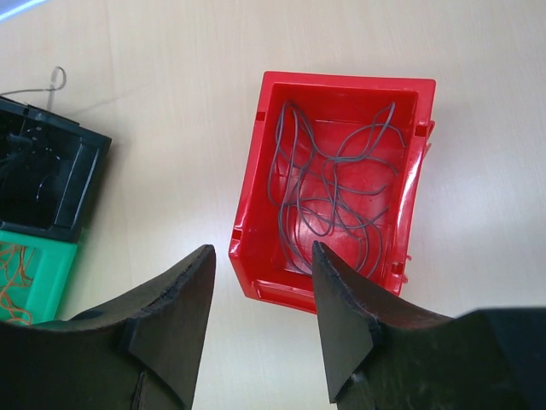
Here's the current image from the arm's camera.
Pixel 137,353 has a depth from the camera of 65 millimeters.
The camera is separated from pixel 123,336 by 60 millimeters.
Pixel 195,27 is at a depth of 365 millimeters.
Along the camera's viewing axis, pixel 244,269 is 258 millimeters out.
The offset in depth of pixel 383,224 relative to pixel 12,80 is -156 millimeters.
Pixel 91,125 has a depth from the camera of 398 millimeters.
